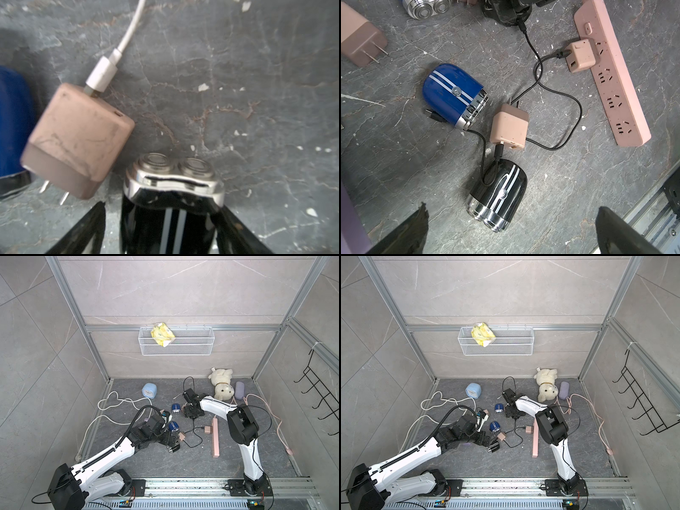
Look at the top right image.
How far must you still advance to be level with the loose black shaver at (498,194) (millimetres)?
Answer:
72 mm forward.
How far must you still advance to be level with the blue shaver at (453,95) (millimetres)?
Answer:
118 mm forward.
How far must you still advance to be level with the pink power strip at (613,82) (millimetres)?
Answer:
207 mm forward.
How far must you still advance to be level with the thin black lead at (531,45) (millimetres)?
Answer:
226 mm forward.
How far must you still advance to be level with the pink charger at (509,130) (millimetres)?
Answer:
113 mm forward.
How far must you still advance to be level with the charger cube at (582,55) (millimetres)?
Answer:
218 mm forward.
